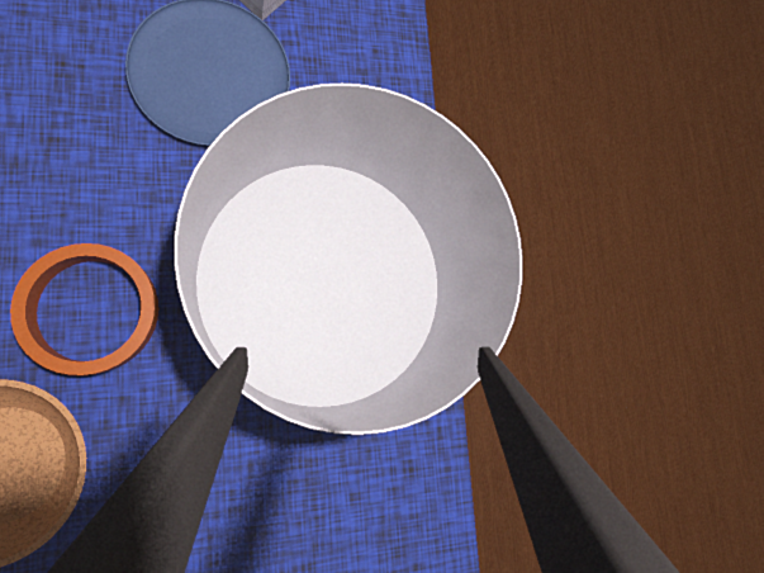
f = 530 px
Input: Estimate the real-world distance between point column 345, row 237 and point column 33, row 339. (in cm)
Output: About 24.3cm
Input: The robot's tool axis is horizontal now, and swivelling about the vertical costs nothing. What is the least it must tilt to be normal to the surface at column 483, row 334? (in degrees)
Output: About 1 degree
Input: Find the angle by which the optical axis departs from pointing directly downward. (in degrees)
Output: About 18 degrees
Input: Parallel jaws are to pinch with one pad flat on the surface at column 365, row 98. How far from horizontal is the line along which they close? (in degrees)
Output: About 0 degrees
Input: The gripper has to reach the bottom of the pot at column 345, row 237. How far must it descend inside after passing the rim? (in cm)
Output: About 13.5cm
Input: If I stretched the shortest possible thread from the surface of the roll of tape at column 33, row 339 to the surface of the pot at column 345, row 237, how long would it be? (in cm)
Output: About 2.8cm
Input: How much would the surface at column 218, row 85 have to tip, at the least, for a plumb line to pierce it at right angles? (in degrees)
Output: About 0 degrees
